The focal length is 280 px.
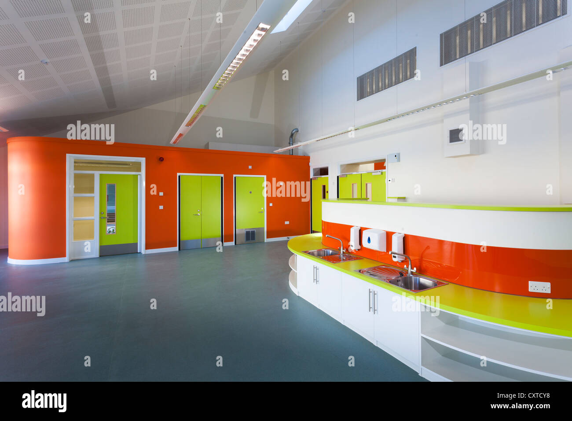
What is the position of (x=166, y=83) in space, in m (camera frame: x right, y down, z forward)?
(-3.34, -3.55, 7.76)

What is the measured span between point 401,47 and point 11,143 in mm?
9414

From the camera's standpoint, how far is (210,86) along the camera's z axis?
4.52 m

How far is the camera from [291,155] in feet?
32.7

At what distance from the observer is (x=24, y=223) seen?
638 cm

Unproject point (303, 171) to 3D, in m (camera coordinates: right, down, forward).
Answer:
(0.66, -1.43, 10.33)

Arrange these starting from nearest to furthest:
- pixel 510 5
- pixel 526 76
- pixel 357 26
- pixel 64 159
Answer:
pixel 526 76 < pixel 510 5 < pixel 64 159 < pixel 357 26

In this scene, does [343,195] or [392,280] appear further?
[343,195]

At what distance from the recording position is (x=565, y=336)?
5.76ft

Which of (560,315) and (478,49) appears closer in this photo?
(560,315)

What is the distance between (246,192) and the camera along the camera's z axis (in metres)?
9.16

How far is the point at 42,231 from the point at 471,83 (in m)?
9.64

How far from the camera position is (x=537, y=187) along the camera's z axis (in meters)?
4.41

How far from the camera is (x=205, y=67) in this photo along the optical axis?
7.66 m

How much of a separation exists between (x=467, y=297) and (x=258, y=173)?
7.70 metres

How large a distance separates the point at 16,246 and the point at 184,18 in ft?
20.8

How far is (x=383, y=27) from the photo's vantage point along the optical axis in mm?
7168

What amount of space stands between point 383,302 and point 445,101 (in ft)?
11.0

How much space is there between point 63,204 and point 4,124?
2.70 m

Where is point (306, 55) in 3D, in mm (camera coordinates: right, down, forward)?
(768, -5822, 10414)

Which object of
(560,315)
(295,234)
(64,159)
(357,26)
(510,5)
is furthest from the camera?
(295,234)

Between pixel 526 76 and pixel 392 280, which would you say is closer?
pixel 392 280

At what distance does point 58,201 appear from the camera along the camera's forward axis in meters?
6.59
